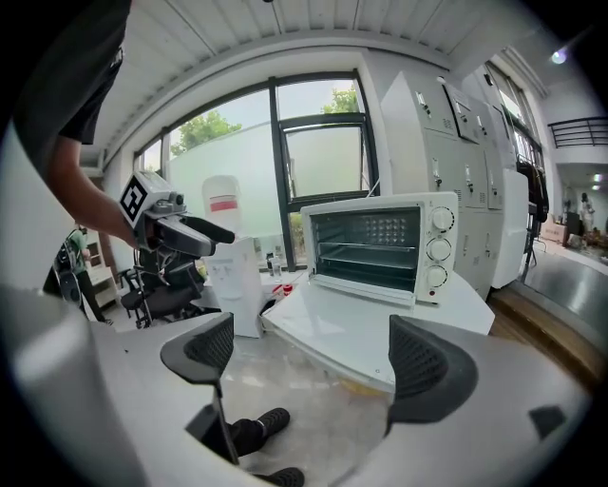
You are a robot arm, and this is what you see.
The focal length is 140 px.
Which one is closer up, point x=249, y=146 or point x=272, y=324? point x=272, y=324
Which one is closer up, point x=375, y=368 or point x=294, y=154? point x=375, y=368
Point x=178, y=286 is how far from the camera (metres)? 1.15 metres
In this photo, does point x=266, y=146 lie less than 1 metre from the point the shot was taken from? no
